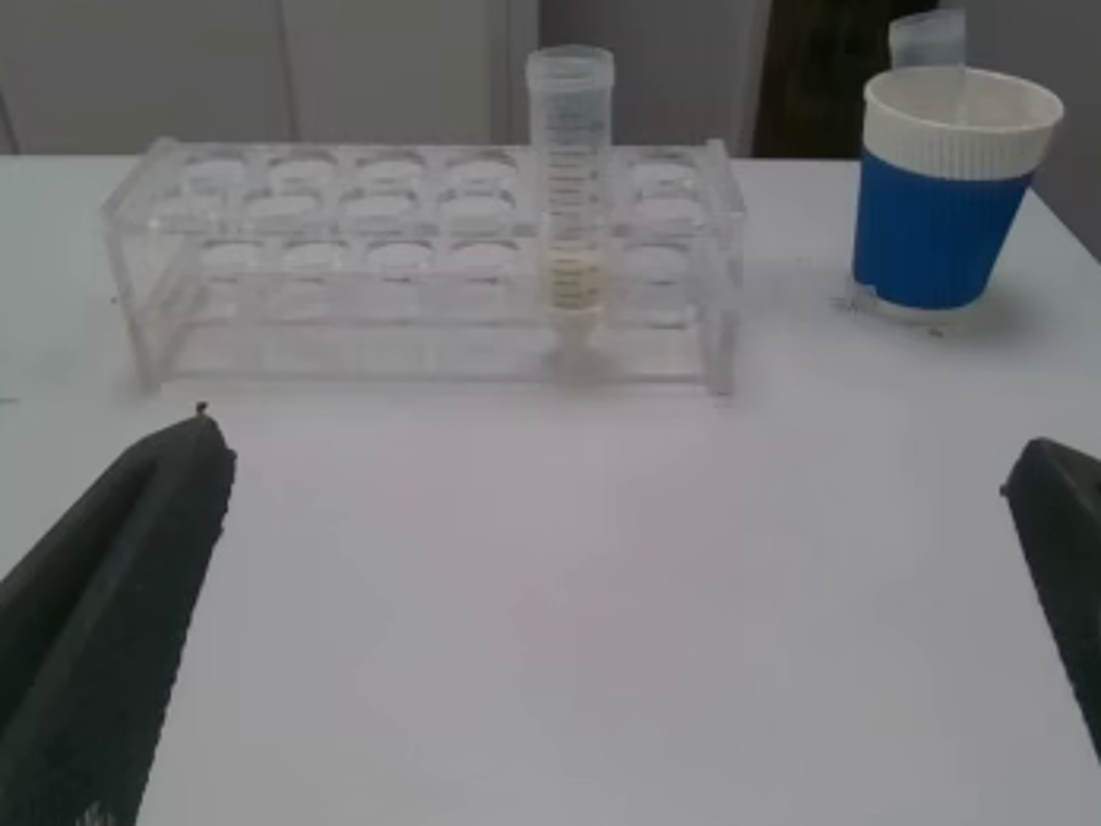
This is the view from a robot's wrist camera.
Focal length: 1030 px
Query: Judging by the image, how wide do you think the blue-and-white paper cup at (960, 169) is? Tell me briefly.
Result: In reality, the blue-and-white paper cup at (960, 169) is 0.062 meters wide.
